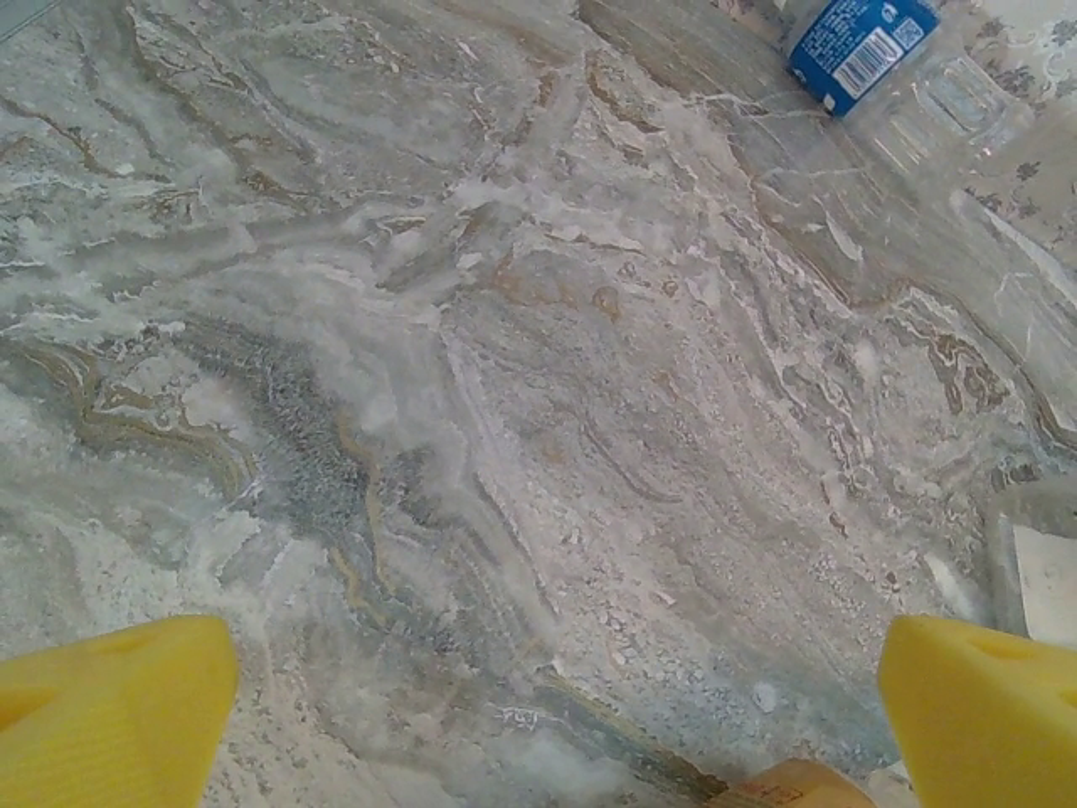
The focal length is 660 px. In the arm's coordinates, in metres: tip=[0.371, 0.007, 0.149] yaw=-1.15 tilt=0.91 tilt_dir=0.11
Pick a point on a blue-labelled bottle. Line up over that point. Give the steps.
Blue-labelled bottle: pixel (859, 42)
Going straight down, the gripper lands at: (404, 673)
Error right in the image ≈ 0.198 m
Error up in the image ≈ 0.300 m
Image right, in the arm's axes = (cos(yaw), sin(yaw)) = (cos(-1.15), sin(-1.15)) = (0.408, -0.913)
Image up, in the arm's axes = (-sin(yaw), cos(yaw)) = (0.913, 0.408)
Move = error right · image right + error up · image up = 0.198 · (0.408, -0.913) + 0.300 · (0.913, 0.408) = (0.355, -0.058) m
New position = tip + move = (0.371, 0.007) + (0.355, -0.058) = (0.726, -0.051) m
Distance to move = √(0.355² + (-0.058)²) = 0.360 m
Lined up before the move (within 0.02 m)? 0.360 ≥ 0.02, so no
